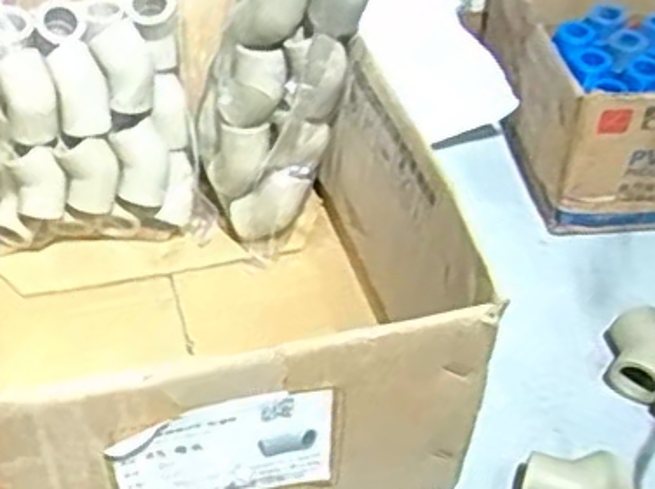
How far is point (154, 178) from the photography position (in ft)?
1.82

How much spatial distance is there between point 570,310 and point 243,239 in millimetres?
190

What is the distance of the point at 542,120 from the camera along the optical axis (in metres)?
0.60

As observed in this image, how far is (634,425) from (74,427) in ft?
0.98

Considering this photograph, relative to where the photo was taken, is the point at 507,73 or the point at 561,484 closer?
the point at 561,484

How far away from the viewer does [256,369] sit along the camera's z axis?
0.37 meters

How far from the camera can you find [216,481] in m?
0.41

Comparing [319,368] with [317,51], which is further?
[317,51]

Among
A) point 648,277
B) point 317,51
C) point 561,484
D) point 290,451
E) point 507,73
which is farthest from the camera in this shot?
point 507,73

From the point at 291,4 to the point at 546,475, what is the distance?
0.860ft

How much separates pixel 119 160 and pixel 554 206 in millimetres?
258

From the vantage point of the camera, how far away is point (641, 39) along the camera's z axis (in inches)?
27.87

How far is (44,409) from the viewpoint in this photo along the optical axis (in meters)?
0.35

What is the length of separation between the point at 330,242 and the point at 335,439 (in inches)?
8.04

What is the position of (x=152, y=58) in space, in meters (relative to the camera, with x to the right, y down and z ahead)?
(-0.098, -0.104, 0.544)

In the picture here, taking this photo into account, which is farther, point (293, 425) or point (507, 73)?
point (507, 73)

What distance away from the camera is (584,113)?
558 millimetres

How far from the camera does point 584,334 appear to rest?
0.56 meters

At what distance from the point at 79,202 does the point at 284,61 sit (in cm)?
14.2

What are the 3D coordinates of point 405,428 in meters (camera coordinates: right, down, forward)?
(0.032, 0.078, 0.419)

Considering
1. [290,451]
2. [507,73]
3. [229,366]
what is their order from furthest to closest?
[507,73] > [290,451] > [229,366]

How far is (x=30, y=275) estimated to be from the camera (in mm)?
564

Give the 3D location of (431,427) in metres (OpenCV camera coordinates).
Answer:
(0.044, 0.078, 0.425)
